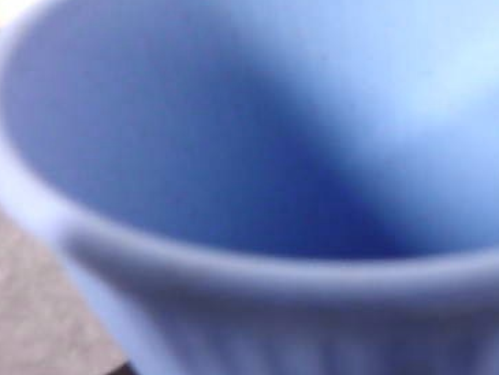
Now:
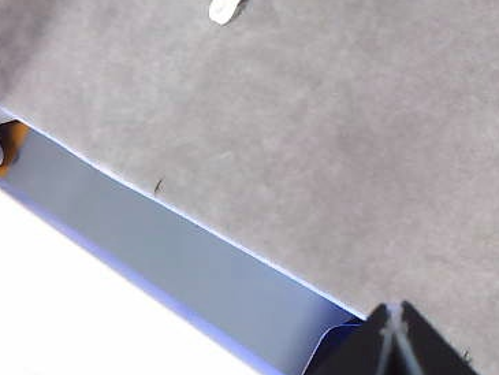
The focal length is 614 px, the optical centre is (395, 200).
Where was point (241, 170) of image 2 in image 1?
out of view
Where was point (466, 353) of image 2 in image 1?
out of view
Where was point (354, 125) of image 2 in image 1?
out of view
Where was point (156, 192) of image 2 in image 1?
out of view
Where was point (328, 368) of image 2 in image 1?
on the gripper
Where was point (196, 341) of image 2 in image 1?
out of view
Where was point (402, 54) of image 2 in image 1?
out of view
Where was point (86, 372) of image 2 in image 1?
out of view
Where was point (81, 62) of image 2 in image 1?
out of view
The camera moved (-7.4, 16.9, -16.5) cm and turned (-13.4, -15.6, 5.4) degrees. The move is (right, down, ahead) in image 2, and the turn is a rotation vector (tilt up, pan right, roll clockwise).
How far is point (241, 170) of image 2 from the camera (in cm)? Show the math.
Same point in image 1: out of view, so can't triangulate
Depth ≈ 36.0 cm
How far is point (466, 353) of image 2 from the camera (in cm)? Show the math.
Same point in image 1: out of view, so can't triangulate
Depth ≈ 29.0 cm
